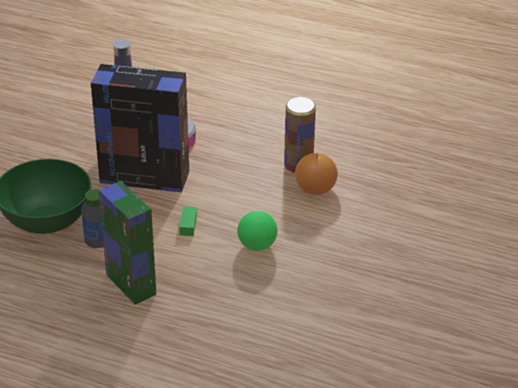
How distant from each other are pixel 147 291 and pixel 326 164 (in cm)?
40.0

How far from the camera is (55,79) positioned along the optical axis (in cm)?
245.0

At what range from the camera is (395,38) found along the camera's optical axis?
258.2cm

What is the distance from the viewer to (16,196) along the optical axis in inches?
83.44

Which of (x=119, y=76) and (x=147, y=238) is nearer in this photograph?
(x=147, y=238)

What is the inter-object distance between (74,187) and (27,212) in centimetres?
9.1

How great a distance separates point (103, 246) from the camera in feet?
6.735

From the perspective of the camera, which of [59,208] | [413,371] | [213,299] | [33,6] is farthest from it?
[33,6]

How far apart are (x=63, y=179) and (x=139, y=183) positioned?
0.435 feet

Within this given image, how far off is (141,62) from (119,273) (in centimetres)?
67.6

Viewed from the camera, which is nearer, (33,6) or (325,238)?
(325,238)

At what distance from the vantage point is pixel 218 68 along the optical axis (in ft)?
8.159

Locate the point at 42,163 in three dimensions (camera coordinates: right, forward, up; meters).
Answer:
(-0.372, 2.132, 0.052)

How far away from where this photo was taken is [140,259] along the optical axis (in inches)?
74.74

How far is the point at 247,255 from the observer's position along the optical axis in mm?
2043

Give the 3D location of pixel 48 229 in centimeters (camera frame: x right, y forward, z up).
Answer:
(-34.5, 203.2, -5.8)

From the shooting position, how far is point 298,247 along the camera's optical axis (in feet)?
6.752
